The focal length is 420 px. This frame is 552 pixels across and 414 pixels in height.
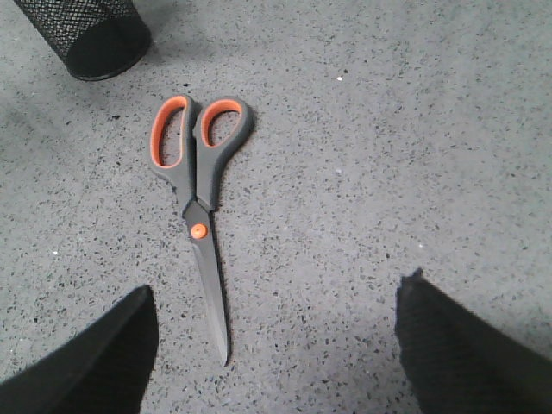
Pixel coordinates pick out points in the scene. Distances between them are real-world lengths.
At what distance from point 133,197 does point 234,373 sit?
143 mm

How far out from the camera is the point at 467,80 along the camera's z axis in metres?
0.295

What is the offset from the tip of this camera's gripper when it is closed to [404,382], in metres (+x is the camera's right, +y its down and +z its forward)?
(0.060, 0.058, 0.089)

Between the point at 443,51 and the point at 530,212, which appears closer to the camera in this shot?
the point at 530,212

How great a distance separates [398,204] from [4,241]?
0.887 ft

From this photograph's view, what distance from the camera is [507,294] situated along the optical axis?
0.218 meters

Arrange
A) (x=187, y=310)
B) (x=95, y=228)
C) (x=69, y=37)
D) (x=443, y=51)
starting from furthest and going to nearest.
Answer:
1. (x=69, y=37)
2. (x=443, y=51)
3. (x=95, y=228)
4. (x=187, y=310)

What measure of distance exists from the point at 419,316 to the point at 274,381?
5.52 inches

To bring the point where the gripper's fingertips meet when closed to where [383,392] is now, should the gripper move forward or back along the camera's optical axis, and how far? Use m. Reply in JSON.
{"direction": "forward", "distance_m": 0.089}

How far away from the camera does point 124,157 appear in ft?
1.051

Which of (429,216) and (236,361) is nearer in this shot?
(236,361)

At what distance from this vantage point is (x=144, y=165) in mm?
312

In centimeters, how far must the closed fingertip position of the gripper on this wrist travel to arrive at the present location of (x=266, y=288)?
12.9

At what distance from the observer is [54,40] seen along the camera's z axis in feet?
1.154

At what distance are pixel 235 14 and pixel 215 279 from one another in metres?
0.257

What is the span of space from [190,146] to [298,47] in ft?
0.420

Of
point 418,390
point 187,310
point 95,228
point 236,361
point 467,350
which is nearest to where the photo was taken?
point 467,350

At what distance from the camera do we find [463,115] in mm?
280

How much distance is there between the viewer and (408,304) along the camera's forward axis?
0.106 metres

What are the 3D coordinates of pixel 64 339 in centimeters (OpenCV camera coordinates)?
(-12.7, 8.4, 25.3)

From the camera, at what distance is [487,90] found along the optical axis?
0.287 metres

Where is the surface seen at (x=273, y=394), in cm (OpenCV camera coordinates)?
(-0.3, 9.9, 21.5)

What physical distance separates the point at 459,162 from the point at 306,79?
5.14 inches

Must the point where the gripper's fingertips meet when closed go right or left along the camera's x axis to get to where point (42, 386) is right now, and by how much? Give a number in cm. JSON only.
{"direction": "left", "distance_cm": 3.9}

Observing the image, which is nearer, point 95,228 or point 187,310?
point 187,310

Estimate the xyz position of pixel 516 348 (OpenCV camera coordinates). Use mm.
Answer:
(44, 28, 78)

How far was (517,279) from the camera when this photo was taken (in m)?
0.220
